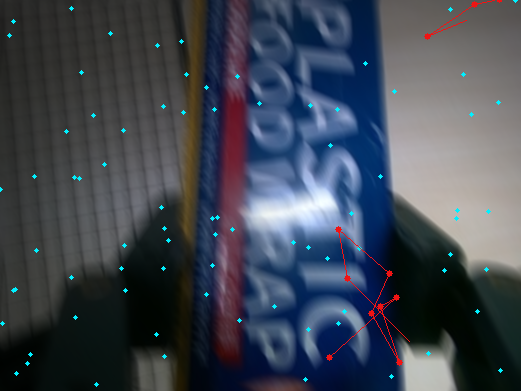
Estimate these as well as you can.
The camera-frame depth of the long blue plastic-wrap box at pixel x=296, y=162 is 8.6 cm.
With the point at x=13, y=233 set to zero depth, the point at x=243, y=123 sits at -15.3 cm.
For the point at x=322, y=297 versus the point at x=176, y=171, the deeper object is the point at x=176, y=171.
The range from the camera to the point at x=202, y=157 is 8.6 cm.
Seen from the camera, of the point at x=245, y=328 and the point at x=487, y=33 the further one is the point at x=487, y=33.
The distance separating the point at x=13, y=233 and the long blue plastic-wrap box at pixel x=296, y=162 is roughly 24.2 cm.
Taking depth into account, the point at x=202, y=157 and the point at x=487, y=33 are 32.1 cm apart.
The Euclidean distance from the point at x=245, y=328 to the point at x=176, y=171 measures 19.8 cm.
